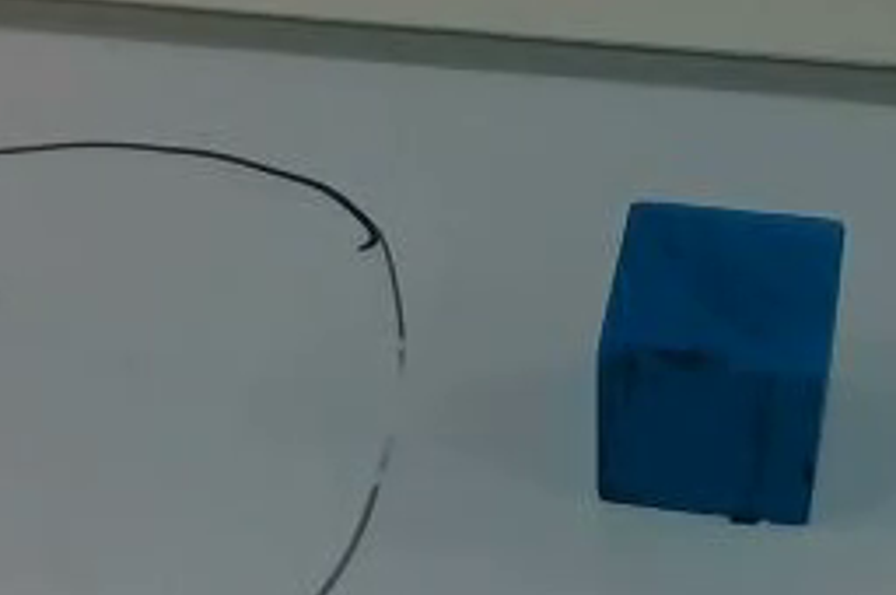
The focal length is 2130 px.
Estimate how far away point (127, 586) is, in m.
0.479
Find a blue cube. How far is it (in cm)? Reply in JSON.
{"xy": [719, 362], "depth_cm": 45.2}
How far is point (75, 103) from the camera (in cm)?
59.1
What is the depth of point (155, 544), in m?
0.487
